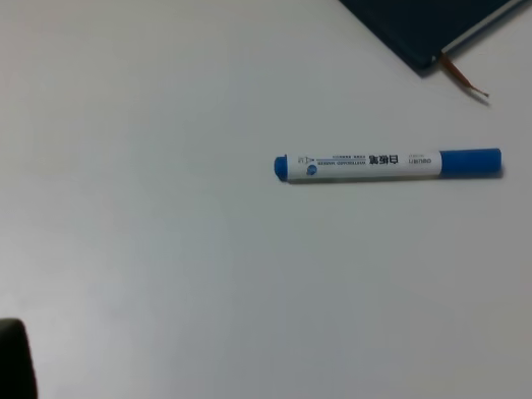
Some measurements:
Measure the sideways offset of the pen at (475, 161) from the jaws. No need to be exact. Answer: 0.13 meters right
How far must the end effector travel sideways and vertically to aim directly at the notebook? No need to be exact. Answer: 0.11 meters right, 0.03 meters up
Along the approach direction, how far is the pen past the fingertips? No need to be exact. Answer: 0.27 meters
